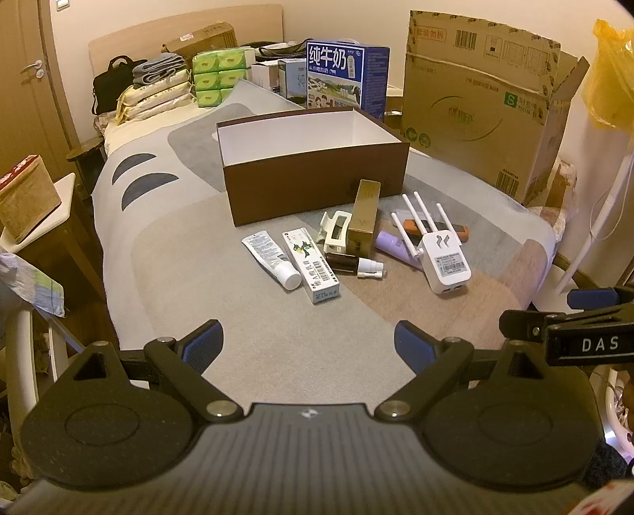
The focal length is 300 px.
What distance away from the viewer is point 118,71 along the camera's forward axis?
1.145 m

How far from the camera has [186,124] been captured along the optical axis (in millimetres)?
952

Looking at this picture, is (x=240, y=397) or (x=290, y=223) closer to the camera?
(x=240, y=397)

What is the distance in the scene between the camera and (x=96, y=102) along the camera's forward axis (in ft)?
3.949

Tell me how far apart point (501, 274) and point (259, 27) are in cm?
206.7

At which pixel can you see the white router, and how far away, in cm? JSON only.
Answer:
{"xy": [442, 262], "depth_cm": 38.5}

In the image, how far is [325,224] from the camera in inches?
18.11

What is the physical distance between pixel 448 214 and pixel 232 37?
5.289 feet

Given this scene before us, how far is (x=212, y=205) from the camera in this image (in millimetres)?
556

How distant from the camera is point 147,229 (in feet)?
1.667

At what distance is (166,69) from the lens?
3.549ft

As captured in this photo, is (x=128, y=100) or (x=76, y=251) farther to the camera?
(x=128, y=100)

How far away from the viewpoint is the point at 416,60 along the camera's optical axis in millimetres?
592

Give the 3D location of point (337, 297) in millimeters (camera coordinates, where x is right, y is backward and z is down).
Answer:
(39, -397, 62)

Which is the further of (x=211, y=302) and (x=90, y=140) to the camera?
(x=90, y=140)

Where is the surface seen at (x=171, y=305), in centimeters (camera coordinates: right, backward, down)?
(-19.8, -38.8, 7.7)

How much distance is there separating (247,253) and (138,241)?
9.06 inches

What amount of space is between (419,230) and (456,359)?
39.5 centimetres
